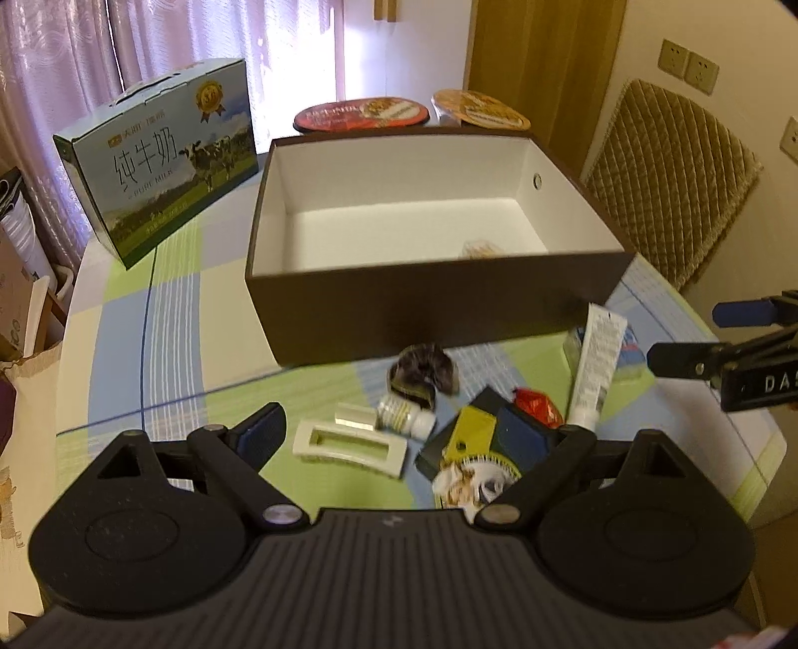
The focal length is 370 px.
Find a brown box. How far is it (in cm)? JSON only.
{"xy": [389, 239], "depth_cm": 45.0}
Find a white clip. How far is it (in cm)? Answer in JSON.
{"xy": [305, 440], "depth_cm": 26.7}
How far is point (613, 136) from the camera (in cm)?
77.5
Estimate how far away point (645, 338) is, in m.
0.372
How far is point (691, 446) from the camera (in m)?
0.282
